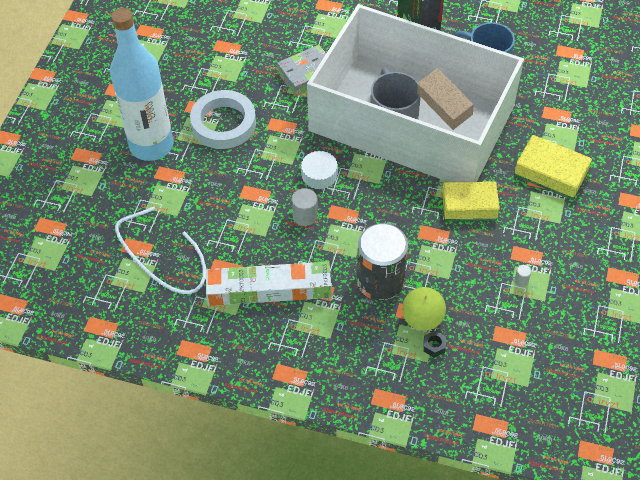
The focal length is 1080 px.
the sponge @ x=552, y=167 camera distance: 175 cm.
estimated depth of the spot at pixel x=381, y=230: 160 cm.
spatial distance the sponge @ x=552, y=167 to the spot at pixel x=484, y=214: 14 cm.
